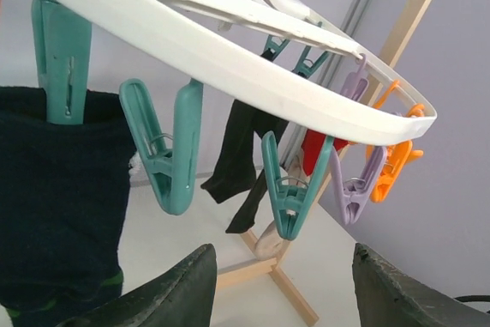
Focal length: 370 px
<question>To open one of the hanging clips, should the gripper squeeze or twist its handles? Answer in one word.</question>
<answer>Squeeze</answer>
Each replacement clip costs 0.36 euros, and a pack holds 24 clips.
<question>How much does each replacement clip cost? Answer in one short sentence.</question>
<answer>Each replacement clip costs 0.36 euros.</answer>
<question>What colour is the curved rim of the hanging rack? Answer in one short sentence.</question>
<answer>The curved rim is white.</answer>
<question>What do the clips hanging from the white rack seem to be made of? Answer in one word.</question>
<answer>Plastic</answer>
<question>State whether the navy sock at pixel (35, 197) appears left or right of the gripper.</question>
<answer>Left.</answer>
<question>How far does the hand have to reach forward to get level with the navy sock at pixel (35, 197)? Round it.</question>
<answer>5 cm.</answer>
